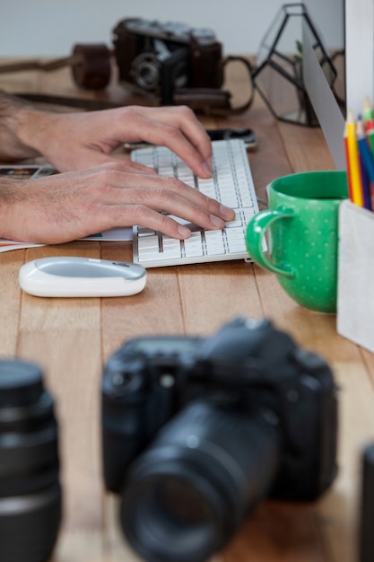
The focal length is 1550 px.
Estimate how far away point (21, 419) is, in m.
0.907
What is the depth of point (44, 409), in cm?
91.5
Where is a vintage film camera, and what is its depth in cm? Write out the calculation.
Location: (160, 65)
Endpoints: (73, 50), (250, 79)
Span in the image = sqrt((250 - 73)**2 + (79 - 50)**2) = 179 px
Actual span ~ 20.3 cm
Distance = focal length * actual span / span in the image = 1550 * 20.3 / 179 = 175.8 cm
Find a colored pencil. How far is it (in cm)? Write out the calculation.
Location: (353, 161)
Endpoints: (350, 110), (359, 206)
Span in the image = sqrt((359 - 350)**2 + (206 - 110)**2) = 96 px
Actual span ~ 6.8 cm
Distance = focal length * actual span / span in the image = 1550 * 6.8 / 96 = 109.8 cm
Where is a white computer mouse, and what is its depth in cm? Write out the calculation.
Location: (81, 277)
Endpoints: (19, 276), (145, 278)
Span in the image = sqrt((145 - 19)**2 + (278 - 276)**2) = 126 px
Actual span ~ 9.8 cm
Distance = focal length * actual span / span in the image = 1550 * 9.8 / 126 = 120.6 cm
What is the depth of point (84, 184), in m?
1.307
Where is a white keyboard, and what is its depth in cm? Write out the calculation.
Location: (215, 188)
Endpoints: (158, 267), (242, 141)
Span in the image = sqrt((242 - 158)**2 + (267 - 141)**2) = 151 px
Actual span ~ 13.1 cm
Distance = focal length * actual span / span in the image = 1550 * 13.1 / 151 = 134.5 cm
